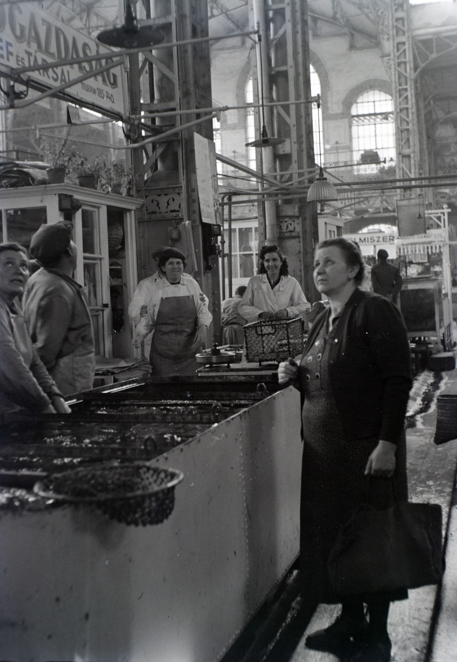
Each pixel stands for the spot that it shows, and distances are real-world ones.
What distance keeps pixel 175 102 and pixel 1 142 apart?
14.1 m

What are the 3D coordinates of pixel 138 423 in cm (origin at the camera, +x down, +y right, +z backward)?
(39, -38, -278)

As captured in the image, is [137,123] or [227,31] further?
[227,31]

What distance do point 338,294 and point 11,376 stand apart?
148cm

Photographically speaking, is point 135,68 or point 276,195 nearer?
point 135,68

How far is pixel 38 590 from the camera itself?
1772 millimetres

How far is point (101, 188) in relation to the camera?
7.66 m

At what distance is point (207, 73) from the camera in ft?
24.8

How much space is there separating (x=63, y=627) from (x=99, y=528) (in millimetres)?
272

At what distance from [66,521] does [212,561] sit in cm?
84

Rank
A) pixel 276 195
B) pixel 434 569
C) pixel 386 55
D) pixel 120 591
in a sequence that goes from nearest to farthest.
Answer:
pixel 120 591 → pixel 434 569 → pixel 276 195 → pixel 386 55

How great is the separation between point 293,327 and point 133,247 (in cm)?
410

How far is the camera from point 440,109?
101 feet

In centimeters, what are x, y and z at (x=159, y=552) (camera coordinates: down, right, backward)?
(71, -22, -208)

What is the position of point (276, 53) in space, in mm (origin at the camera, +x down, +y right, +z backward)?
(-5248, 899, -12352)

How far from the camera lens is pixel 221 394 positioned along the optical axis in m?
3.45

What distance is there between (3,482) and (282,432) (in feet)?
5.95

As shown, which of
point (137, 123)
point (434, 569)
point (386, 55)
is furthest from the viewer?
point (386, 55)

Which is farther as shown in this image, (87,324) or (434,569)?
(87,324)

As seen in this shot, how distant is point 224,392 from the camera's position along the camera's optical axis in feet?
11.5

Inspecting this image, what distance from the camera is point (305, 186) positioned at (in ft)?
37.3

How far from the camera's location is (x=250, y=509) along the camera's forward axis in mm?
2910

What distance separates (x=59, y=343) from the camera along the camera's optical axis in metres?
3.87
